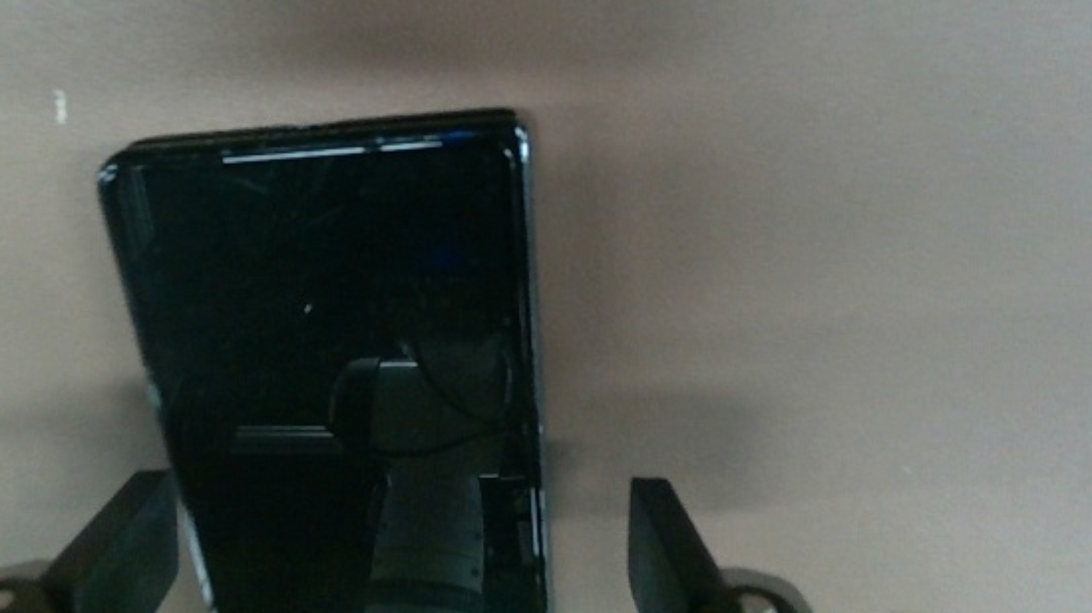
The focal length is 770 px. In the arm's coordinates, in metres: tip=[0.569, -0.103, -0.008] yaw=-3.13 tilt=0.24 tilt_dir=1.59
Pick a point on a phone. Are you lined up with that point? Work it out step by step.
Phone: pixel (329, 279)
Where the gripper would land: (409, 494)
Offset right in the picture ≈ -0.011 m
Offset up in the picture ≈ 0.057 m
Picture right, in the arm's axes = (cos(yaw), sin(yaw)) = (cos(-3.13), sin(-3.13)) = (-1.000, -0.012)
Picture up, in the arm's axes = (-sin(yaw), cos(yaw)) = (0.012, -1.000)
Move = offset right × picture right + offset up × picture up = -0.011 × (-1.000, -0.012) + 0.057 × (0.012, -1.000) = (0.012, -0.057) m
New position = tip + move = (0.569, -0.103) + (0.012, -0.057) = (0.581, -0.160) m
Distance to move = √(0.012² + (-0.057)²) = 0.058 m
Lined up (within 0.02 m)? 0.058 ≥ 0.02, so no
